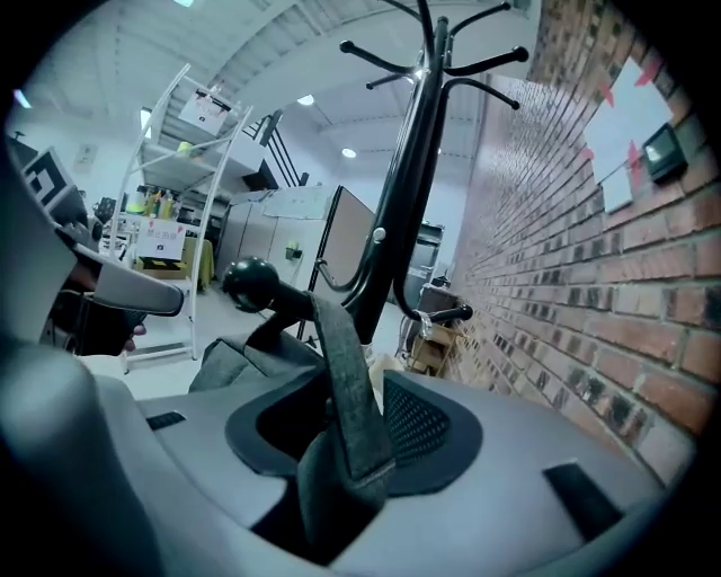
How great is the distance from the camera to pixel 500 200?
3.538 feet

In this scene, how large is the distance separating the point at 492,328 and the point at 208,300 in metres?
3.162

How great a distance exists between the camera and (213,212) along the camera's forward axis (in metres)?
2.839

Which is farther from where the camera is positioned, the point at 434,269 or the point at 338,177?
the point at 338,177

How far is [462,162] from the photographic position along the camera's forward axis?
13.327 ft

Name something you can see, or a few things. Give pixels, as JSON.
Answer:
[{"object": "grey strap", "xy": [344, 373]}]

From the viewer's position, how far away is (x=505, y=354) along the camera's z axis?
0.545 m

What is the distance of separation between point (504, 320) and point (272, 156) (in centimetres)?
459.7

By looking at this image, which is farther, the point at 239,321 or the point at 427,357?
the point at 239,321

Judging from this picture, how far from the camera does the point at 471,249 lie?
200.4 cm

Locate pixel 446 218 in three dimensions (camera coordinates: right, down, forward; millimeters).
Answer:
(2473, -1978, 4380)

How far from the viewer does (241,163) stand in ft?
7.888

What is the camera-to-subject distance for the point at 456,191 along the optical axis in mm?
4210

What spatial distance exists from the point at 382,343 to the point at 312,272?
59.28 inches

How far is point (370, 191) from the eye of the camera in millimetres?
5001

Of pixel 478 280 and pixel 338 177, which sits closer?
pixel 478 280

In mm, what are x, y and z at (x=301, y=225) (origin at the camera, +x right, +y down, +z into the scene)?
(-631, -654, 1710)

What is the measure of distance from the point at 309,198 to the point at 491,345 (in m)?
1.988
